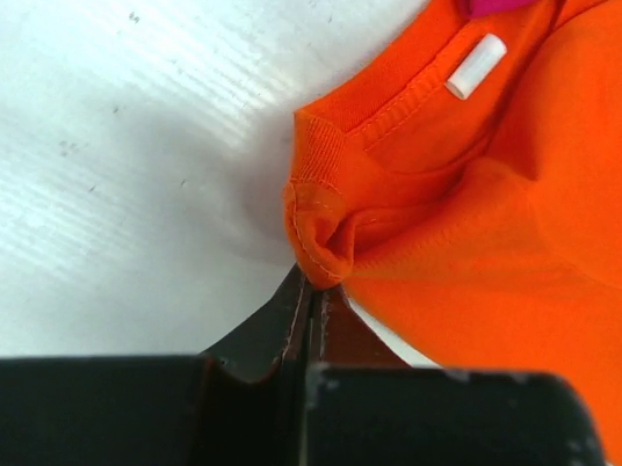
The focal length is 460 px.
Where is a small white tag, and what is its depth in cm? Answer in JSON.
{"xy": [474, 65], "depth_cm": 17.4}
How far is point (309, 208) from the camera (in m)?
0.151
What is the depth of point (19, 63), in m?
0.135
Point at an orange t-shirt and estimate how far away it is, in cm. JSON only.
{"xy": [566, 233], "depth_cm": 19.6}
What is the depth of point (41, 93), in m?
0.138
